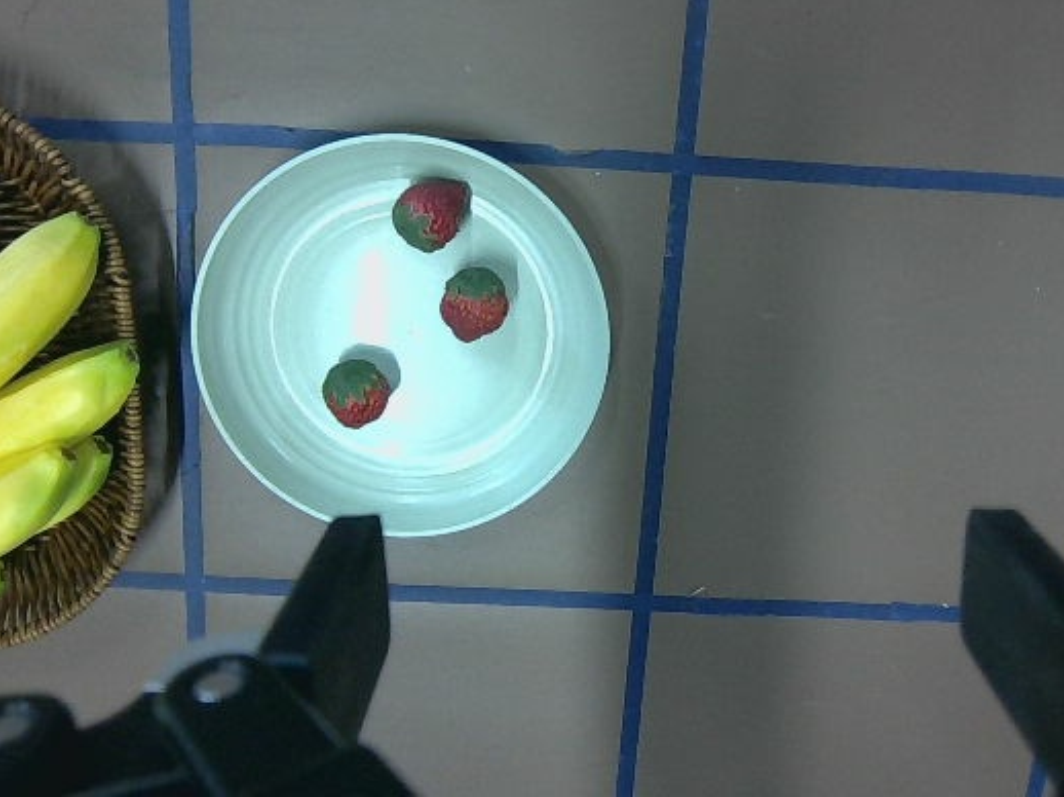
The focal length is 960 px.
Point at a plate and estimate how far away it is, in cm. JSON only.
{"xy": [307, 284], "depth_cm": 46.7}
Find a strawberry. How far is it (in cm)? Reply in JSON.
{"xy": [430, 212], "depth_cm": 42.9}
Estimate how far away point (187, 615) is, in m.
0.513
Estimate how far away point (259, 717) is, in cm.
9.4
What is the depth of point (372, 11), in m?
0.447
